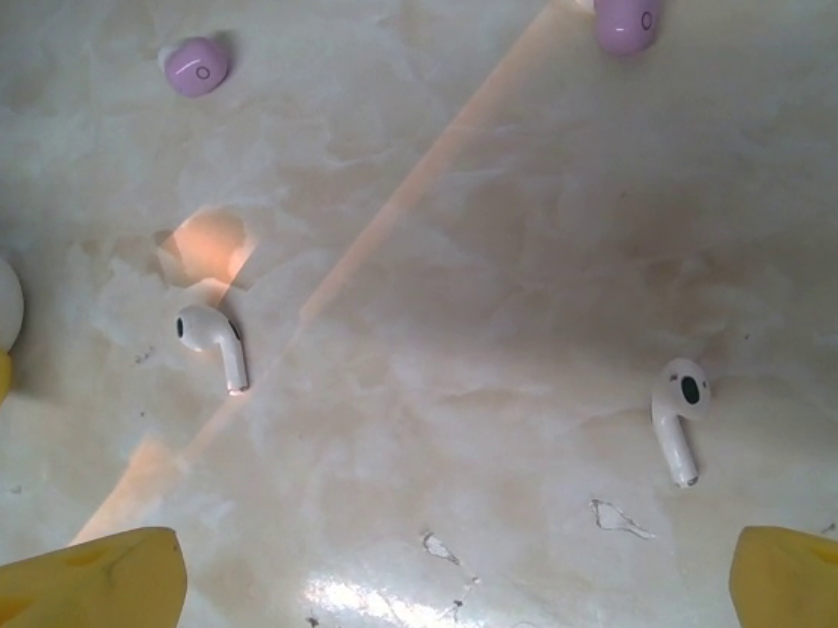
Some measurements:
**Measuring the gap starting at the white stemmed earbud at <215, 343> and ending at the gripper, which direction would the ruler point, from the camera's view, left or right?
a) left
b) right**
b

**Suppose a sheet of paper hides the photo's right half. Would most of the white stemmed earbud at <215, 343> be hidden?
a) no
b) yes**
a

